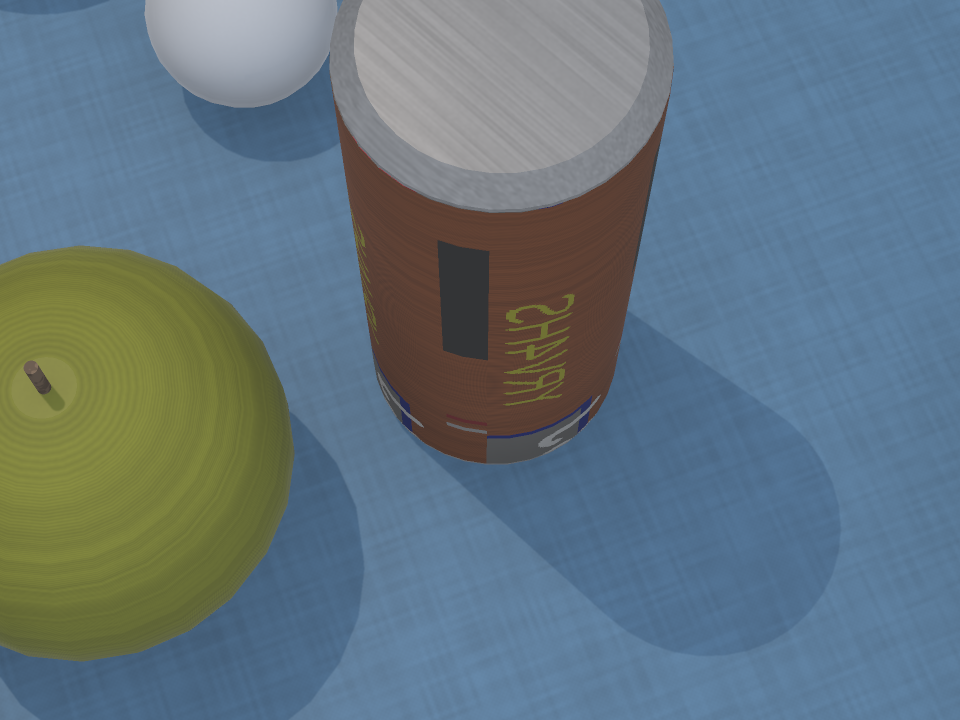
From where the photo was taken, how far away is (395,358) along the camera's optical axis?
0.353 metres

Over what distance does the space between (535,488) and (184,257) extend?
0.095m

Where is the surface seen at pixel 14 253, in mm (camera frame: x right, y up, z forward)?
(-105, 24, 410)

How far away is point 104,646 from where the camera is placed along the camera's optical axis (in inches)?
13.25

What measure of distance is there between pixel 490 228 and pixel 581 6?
0.037 metres

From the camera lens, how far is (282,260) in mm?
409

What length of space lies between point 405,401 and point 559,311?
68 mm

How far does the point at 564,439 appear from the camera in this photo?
386mm

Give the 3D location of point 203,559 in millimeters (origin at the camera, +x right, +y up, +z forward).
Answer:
(-50, -36, 330)

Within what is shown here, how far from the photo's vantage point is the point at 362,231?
310 millimetres

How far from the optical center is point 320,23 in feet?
1.305

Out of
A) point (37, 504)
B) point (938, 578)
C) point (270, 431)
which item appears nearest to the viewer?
point (37, 504)

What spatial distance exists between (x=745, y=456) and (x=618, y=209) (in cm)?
12.0

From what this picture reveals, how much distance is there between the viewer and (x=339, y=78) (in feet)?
0.908

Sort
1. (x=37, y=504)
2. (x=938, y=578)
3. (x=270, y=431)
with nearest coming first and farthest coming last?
(x=37, y=504) < (x=270, y=431) < (x=938, y=578)

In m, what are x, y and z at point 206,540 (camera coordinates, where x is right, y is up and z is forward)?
(-0.050, -0.033, 0.329)

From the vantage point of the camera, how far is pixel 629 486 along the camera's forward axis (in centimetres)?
39.1

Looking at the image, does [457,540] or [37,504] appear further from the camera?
[457,540]

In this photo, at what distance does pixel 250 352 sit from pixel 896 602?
14.6cm

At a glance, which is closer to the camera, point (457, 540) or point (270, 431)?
point (270, 431)

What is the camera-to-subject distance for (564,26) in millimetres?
277

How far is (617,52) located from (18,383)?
0.402 ft

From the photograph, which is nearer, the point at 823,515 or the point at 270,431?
the point at 270,431
